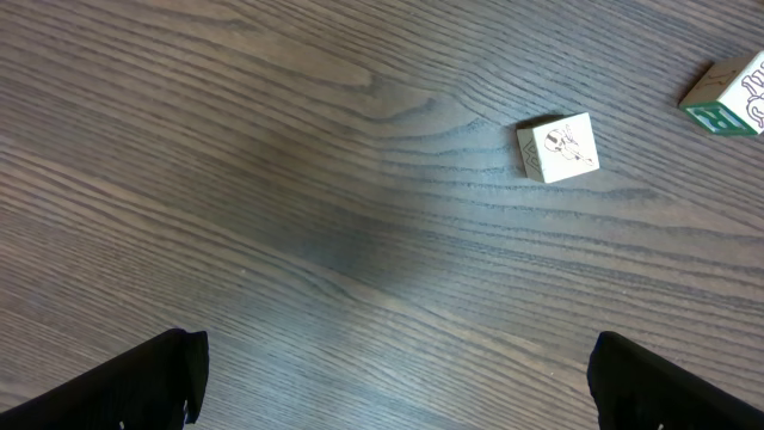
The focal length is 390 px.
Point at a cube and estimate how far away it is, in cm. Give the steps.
Location: (558, 148)
Endpoints: (552, 122), (566, 178)
Size in the image = √((566 - 552)² + (178 - 122)²) = 58 px
Actual size ≈ 3.0 cm
Depth = focal length × actual size / size in the image = 390 × 3.0 / 58 = 20.2 cm
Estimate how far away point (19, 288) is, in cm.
25.9
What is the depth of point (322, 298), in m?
0.254
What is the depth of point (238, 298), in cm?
25.6
